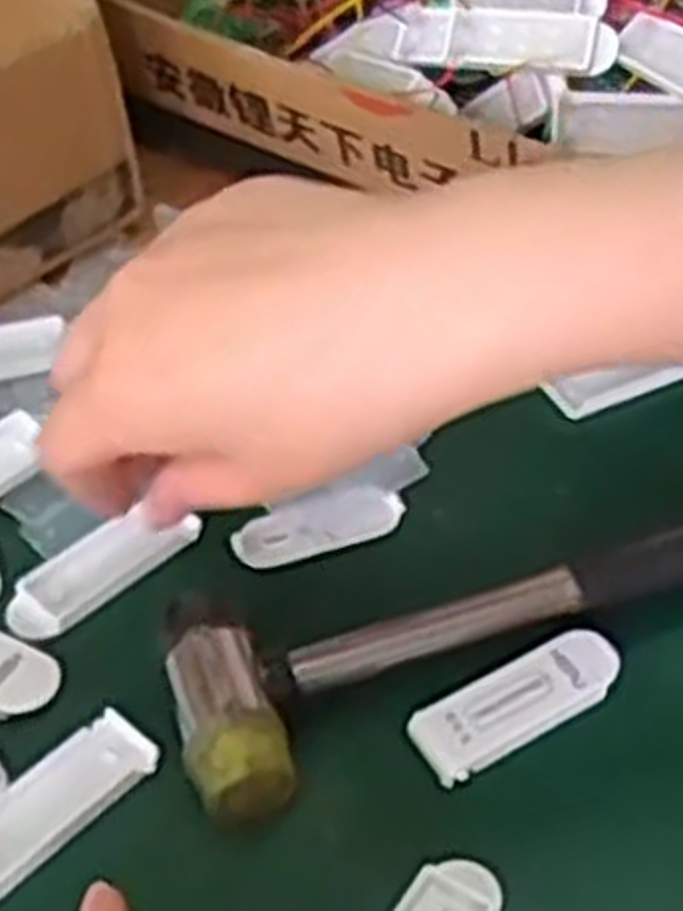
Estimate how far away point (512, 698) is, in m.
0.36
